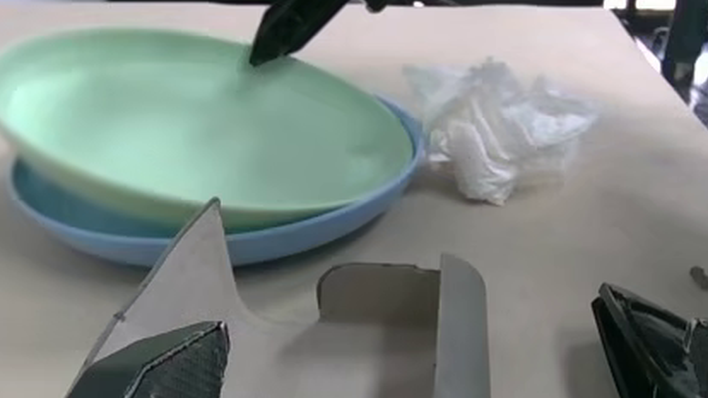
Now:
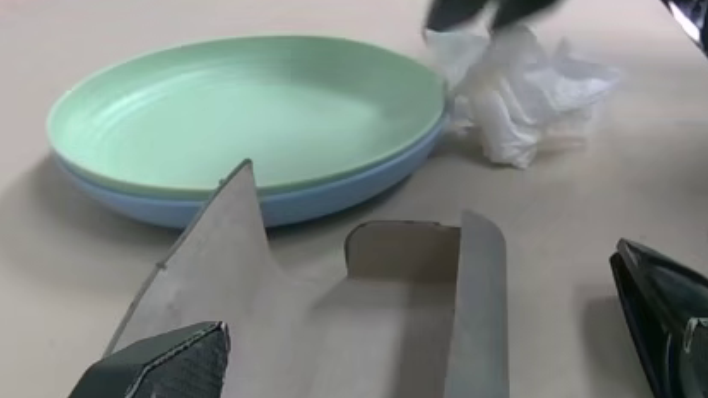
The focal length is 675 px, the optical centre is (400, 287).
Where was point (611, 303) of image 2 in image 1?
[594, 349]
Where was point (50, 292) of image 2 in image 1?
[0, 335]
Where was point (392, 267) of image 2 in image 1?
[367, 310]
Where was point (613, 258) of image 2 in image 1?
[595, 303]
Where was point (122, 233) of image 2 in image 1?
[80, 269]
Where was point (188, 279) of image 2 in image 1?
[151, 329]
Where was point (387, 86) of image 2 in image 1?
[360, 118]
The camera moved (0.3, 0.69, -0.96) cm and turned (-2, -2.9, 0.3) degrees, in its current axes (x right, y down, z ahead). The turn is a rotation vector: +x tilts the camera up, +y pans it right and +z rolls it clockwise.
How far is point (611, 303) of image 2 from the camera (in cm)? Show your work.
In image 1: (594, 349)
Lens distortion: small
Corrected for the turn = (594, 349) rotated by (2, 2.9, -0.3) degrees = (631, 325)
Parallax in y = 325 - 303 = 22 px
Pixels from centre = 325 - 287 = 38 px
Depth = (focal length * move down - pixels from centre * move ahead) / parallax = (675 * 0.69 - 38 * (-0.96)) / 22 = (465.75 - (-36.48)) / 22 = 502.23 / 22 = 22.8 cm
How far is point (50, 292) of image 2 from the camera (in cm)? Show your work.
In image 1: (0, 335)
Lens distortion: small
Corrected for the turn = (0, 335) rotated by (2, 2.9, -0.3) degrees = (46, 312)
Parallax in y = 312 - 292 = 20 px
Pixels from centre = 312 - 287 = 25 px
Depth = (focal length * move down - pixels from centre * move ahead) / parallax = (675 * 0.69 - 25 * (-0.96)) / 20 = (465.75 - (-24)) / 20 = 489.75 / 20 = 24.5 cm
